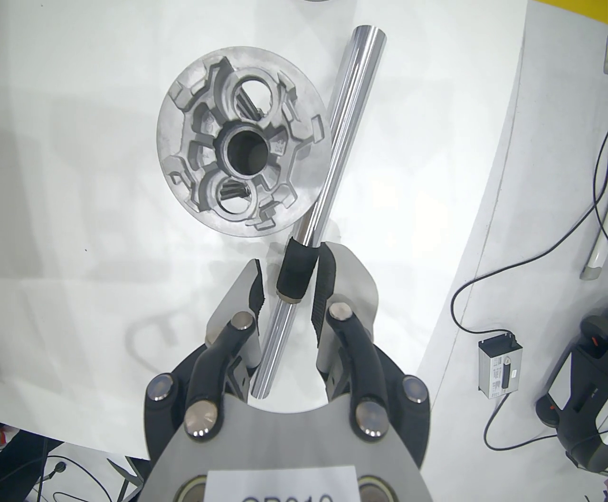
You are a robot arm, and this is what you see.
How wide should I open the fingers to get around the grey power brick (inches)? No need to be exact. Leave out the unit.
6
